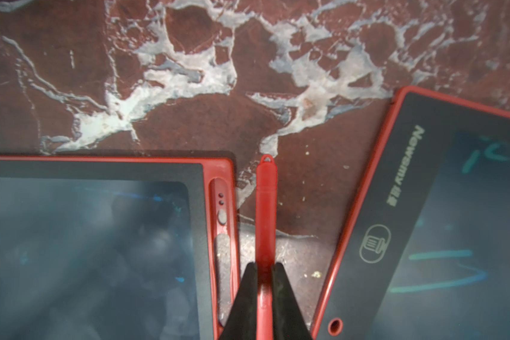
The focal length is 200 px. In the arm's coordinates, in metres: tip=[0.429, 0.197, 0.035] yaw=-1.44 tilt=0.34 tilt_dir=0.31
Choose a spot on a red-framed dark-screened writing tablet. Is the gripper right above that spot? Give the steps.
Red-framed dark-screened writing tablet: at (478, 218)
Spot straight below the gripper: (264, 273)
Error right in the picture ≈ 0.102 m
Error up in the picture ≈ 0.025 m
Picture right, in the arm's axes = (cos(yaw), sin(yaw)) = (cos(-1.44), sin(-1.44)) = (0.130, -0.991)
Picture up, in the arm's axes = (-sin(yaw), cos(yaw)) = (0.991, 0.130)
Move = error right × picture right + error up × picture up = 0.102 × (0.130, -0.991) + 0.025 × (0.991, 0.130) = (0.038, -0.098) m
New position = tip + move = (0.429, 0.197) + (0.038, -0.098) = (0.467, 0.099) m
Distance to move = √(0.038² + (-0.098)²) = 0.105 m
Lined up (within 0.02 m)? 0.105 ≥ 0.02, so no
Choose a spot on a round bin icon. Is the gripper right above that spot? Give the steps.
Round bin icon: at (375, 243)
Spot straight below the gripper: (264, 273)
Error right in the picture ≈ 0.056 m
Error up in the picture ≈ 0.010 m
Picture right, in the arm's axes = (cos(yaw), sin(yaw)) = (cos(-1.44), sin(-1.44)) = (0.130, -0.991)
Picture up, in the arm's axes = (-sin(yaw), cos(yaw)) = (0.991, 0.130)
Move = error right × picture right + error up × picture up = 0.056 × (0.130, -0.991) + 0.010 × (0.991, 0.130) = (0.017, -0.054) m
New position = tip + move = (0.429, 0.197) + (0.017, -0.054) = (0.446, 0.143) m
Distance to move = √(0.017² + (-0.054)²) = 0.057 m
Lined up (within 0.02 m)? 0.057 ≥ 0.02, so no
